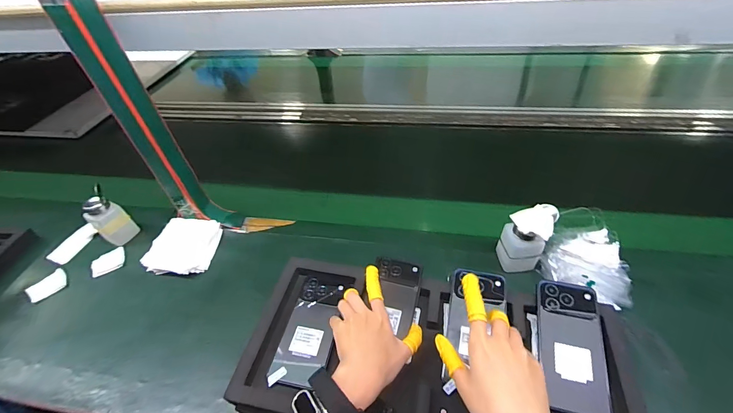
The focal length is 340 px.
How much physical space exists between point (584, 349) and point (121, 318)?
2.282ft

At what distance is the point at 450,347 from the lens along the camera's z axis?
0.369 m

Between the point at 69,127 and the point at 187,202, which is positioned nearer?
the point at 187,202

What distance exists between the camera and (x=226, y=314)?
0.575 meters

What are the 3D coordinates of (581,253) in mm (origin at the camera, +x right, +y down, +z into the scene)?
(363, 80, 568)

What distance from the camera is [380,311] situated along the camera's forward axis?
42.9 centimetres

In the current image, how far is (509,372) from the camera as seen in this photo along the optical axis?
1.002ft

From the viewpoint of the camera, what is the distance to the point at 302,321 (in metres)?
0.490

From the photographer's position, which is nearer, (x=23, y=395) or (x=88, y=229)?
(x=23, y=395)

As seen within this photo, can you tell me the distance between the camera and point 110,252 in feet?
2.182

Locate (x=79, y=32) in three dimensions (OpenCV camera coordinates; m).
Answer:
(-0.380, -0.230, 0.445)

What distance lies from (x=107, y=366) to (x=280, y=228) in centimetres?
34.6

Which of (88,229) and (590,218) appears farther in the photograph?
(88,229)

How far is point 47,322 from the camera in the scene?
56.7cm

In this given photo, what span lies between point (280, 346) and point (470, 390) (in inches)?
10.34

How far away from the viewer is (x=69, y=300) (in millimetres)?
590

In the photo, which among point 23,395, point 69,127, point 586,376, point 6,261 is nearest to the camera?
point 586,376

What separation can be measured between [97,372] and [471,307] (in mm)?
558

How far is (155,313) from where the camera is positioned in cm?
56.4

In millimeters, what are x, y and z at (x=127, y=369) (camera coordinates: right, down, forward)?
(-364, 247, 511)

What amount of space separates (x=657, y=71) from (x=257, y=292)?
255.5 centimetres

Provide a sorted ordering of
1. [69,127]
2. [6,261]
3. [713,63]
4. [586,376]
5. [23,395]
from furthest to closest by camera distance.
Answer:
[713,63] > [69,127] > [6,261] > [23,395] > [586,376]

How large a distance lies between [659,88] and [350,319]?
8.149 ft
